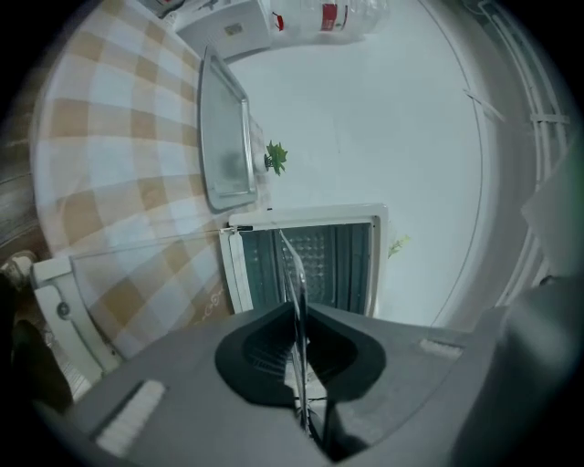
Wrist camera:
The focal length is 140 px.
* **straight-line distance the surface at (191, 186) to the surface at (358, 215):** 22.9 centimeters
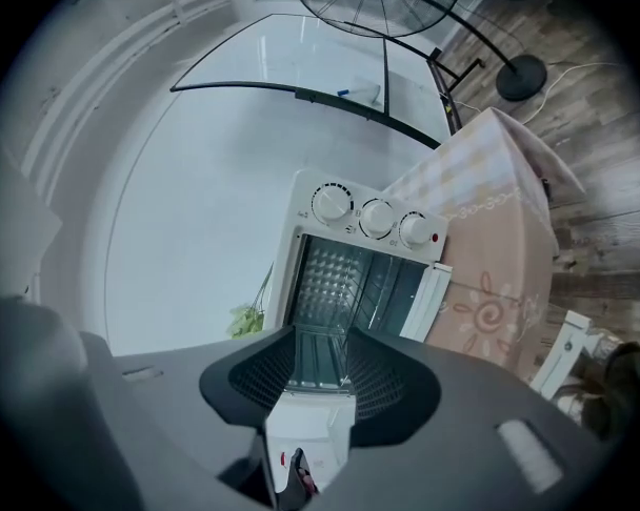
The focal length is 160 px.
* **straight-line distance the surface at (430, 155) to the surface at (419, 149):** 69.2 centimeters
